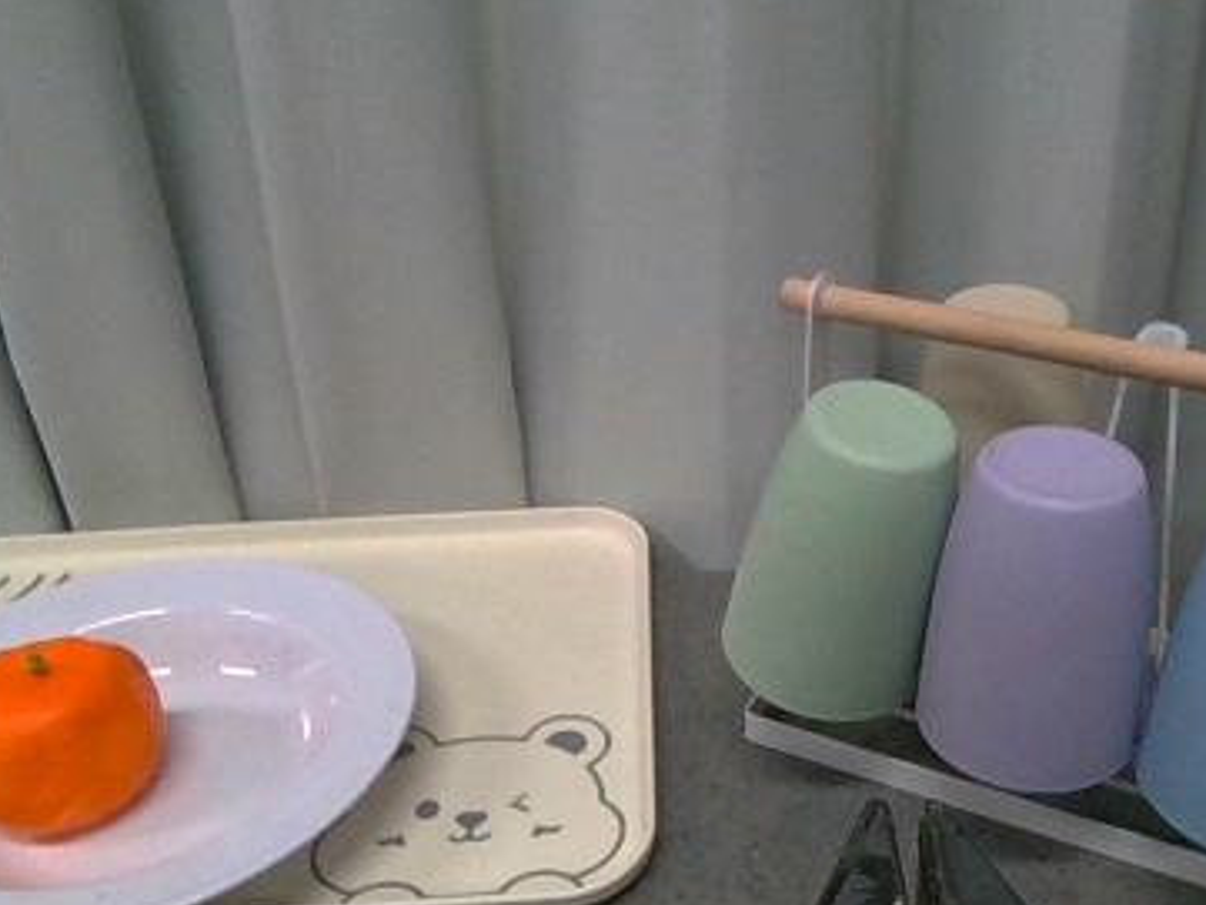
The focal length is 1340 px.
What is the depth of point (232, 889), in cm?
47.3
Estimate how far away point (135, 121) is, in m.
0.565
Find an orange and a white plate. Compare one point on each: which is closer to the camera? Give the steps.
Orange: at (48, 722), depth: about 47.2 cm
White plate: at (278, 662), depth: about 58.0 cm
Depths: 47.2 < 58.0
Answer: orange
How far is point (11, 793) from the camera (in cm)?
47.2
